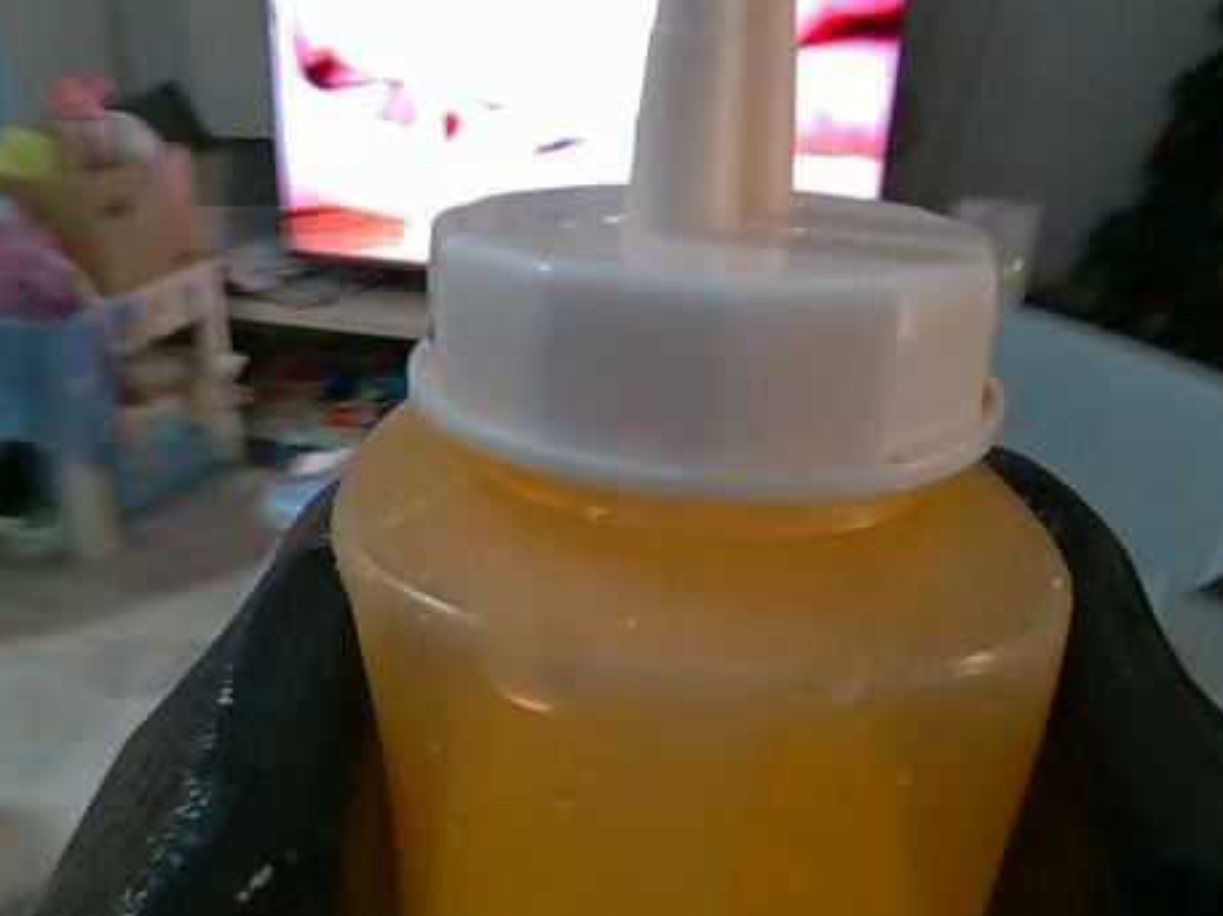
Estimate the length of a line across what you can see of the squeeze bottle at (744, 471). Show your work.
Actual size ≈ 4.0 cm
Edge pixels: (338, 510), (985, 448)
Size in the image = √((985 − 338)² + (510 − 448)²) = 650 px
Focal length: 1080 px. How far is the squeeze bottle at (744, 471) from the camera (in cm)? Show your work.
Distance = focal length × actual size ÷ size in the image = 1080 × 4.0 ÷ 650 = 6.6 cm
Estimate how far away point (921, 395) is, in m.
0.060
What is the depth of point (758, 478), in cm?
5.8
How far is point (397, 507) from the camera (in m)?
0.067
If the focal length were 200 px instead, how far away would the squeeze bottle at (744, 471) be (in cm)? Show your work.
Distance = focal length × actual size ÷ size in the image = 200 × 4.0 ÷ 650 = 1.2 cm
